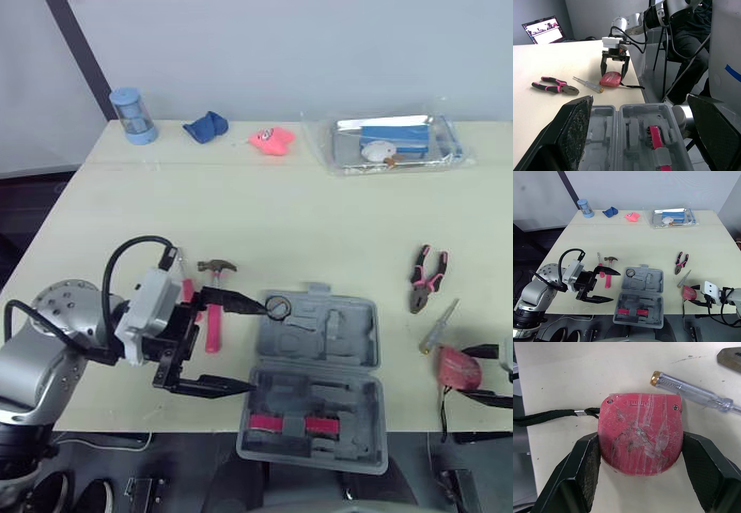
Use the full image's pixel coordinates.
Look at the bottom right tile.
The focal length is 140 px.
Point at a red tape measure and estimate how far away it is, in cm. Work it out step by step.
Pixel: (639, 443)
Endpoints: (598, 434), (682, 434)
Apparent size = 682 - 598 = 84 px
Actual size ≈ 5.5 cm
Depth = focal length × actual size / apparent size = 140 × 5.5 / 84 = 9.2 cm
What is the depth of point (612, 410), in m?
0.094
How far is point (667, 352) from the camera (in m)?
0.141
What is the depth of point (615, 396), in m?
0.099
